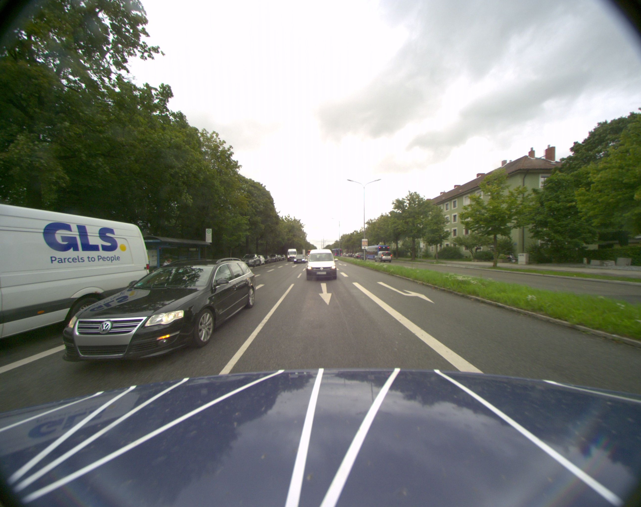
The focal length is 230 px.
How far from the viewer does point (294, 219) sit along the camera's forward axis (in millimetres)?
76038

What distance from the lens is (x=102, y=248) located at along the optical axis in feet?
18.3

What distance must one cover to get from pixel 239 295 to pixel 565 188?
29415 millimetres

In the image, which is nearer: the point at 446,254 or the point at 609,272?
the point at 609,272

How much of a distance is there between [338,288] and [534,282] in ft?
38.5

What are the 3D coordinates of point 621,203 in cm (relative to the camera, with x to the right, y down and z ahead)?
(1536, -270, 1152)

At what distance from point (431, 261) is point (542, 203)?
17771 millimetres

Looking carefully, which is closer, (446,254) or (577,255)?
(577,255)

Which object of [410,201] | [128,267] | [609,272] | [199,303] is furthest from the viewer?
[410,201]

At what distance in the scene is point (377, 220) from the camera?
55.2 m

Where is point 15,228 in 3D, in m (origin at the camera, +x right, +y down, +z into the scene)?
(-5.49, -0.50, 4.04)

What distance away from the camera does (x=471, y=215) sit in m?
20.8

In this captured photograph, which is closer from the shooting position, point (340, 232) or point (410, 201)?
point (410, 201)

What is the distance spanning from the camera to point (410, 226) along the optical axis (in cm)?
3899

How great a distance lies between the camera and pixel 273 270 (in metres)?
22.3

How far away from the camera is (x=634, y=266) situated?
58.3ft

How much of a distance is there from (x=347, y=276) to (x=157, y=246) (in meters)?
11.7

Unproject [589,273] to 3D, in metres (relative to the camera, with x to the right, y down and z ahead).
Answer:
(19.05, 1.27, 16.02)

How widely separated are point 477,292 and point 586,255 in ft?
80.4

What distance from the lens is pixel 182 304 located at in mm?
3619

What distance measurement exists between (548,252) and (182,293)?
29.6m

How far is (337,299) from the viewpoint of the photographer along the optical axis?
27.1 ft

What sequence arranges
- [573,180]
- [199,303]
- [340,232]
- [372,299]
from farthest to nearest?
[340,232], [573,180], [372,299], [199,303]
